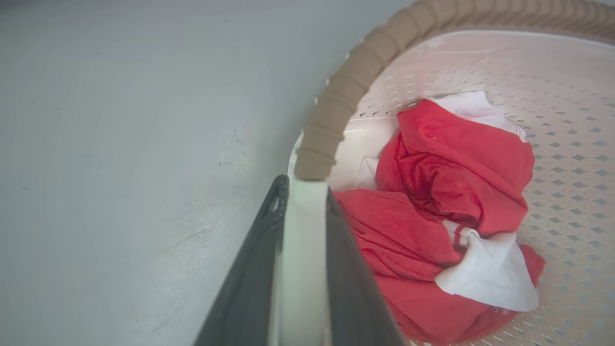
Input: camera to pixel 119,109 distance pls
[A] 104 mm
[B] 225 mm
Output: [B] 225 mm
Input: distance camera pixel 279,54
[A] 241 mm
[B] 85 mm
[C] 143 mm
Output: [A] 241 mm
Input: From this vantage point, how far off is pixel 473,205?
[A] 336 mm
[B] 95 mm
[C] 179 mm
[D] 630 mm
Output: [C] 179 mm
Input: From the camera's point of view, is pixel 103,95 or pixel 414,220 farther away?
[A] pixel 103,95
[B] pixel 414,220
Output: [A] pixel 103,95
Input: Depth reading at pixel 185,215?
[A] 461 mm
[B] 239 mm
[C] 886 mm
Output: [B] 239 mm
